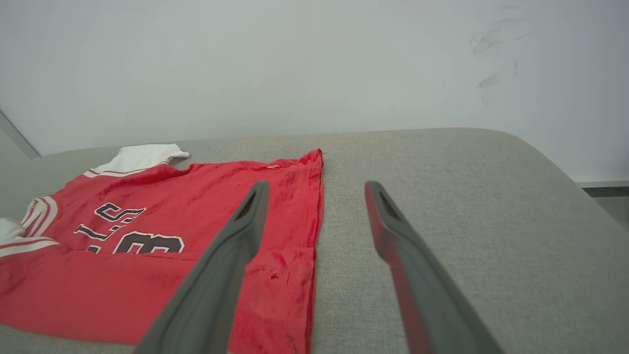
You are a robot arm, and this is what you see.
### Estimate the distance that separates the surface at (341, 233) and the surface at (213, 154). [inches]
I get 11.2 in.

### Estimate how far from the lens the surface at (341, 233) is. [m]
The surface at (341, 233) sits about 0.251 m away.

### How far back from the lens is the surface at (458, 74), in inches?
The surface at (458, 74) sits about 20.8 in away.

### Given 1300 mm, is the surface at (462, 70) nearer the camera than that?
Yep.

